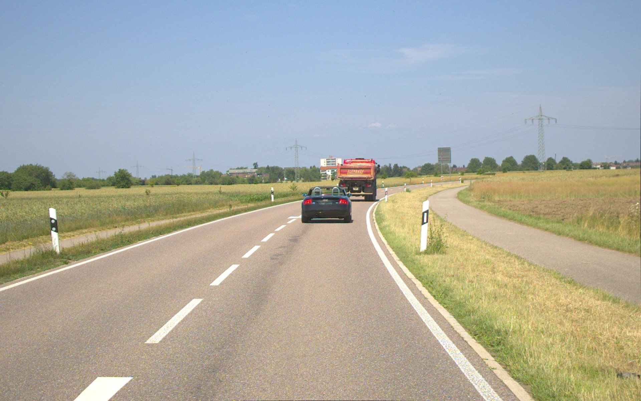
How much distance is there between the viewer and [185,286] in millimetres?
16360

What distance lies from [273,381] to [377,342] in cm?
242

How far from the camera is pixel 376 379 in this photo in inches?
342

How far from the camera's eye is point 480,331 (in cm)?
1153

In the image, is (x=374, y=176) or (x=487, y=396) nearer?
(x=487, y=396)

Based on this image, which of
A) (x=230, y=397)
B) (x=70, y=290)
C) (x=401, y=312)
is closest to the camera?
(x=230, y=397)

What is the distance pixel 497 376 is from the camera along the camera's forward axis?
8991 millimetres

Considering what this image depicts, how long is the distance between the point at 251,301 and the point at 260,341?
350 cm

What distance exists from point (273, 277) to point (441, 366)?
333 inches

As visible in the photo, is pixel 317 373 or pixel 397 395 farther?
pixel 317 373

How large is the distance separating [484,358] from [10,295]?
7489mm

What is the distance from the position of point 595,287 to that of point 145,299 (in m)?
7.63

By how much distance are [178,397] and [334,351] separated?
2421mm

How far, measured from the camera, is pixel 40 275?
1873 cm

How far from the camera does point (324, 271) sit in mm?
18896

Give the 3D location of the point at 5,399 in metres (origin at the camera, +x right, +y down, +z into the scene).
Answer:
(-2.16, 1.39, 7.89)

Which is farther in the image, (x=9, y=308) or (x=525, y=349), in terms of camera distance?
(x=9, y=308)

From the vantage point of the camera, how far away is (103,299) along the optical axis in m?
14.5

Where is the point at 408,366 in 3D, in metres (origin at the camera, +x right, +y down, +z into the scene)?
(0.74, 1.38, 9.40)

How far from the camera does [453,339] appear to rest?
1105 centimetres

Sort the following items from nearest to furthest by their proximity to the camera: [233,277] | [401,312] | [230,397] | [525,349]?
[230,397] < [525,349] < [401,312] < [233,277]

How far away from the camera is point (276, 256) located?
74.8ft

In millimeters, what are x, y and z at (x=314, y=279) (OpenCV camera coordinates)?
(-51, 1258, 17461)
